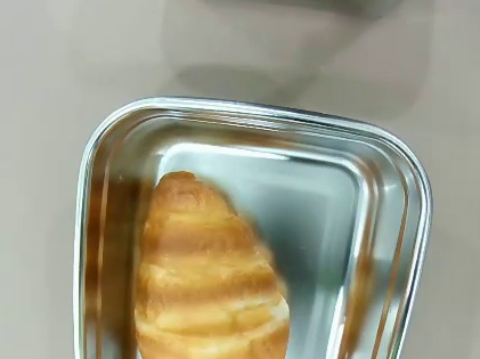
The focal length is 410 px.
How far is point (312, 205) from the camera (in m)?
0.19
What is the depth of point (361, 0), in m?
0.17
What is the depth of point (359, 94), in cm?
17.8
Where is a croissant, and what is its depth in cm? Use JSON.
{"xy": [210, 324], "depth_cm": 16.2}
